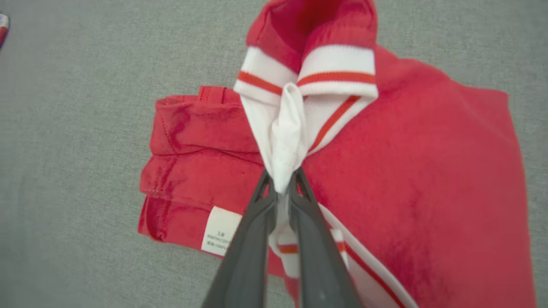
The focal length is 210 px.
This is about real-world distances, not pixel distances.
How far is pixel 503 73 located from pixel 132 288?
35.3 cm

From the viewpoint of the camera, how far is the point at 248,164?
0.507 feet

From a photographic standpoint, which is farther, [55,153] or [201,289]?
[55,153]

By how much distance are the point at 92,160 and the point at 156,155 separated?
97 millimetres

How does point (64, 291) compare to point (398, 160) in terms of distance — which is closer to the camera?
point (398, 160)

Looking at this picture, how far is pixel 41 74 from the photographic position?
0.240 meters

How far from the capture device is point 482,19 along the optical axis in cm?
16.6

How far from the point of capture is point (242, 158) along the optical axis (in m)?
0.155

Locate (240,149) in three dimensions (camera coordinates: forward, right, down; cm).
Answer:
(15.1, -2.3, -0.2)

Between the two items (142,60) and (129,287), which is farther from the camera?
(142,60)

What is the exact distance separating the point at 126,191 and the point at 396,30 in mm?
274

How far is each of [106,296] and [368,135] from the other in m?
0.262

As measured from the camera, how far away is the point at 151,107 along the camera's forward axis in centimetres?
19.6

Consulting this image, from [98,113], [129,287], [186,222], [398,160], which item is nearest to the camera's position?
[398,160]

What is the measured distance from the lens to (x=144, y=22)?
0.223 m

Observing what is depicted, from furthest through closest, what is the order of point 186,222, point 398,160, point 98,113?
point 98,113, point 186,222, point 398,160

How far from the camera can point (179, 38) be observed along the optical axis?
20.9 cm

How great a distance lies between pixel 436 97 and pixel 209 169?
158mm

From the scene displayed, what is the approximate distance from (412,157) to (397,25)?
0.408ft

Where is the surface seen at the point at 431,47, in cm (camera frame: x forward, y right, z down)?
(16.7, 12.8, -8.6)

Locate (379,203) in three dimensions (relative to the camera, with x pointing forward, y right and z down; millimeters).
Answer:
(125, 64, 30)

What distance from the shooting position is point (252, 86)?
9.5cm

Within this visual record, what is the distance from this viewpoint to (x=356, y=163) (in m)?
0.131
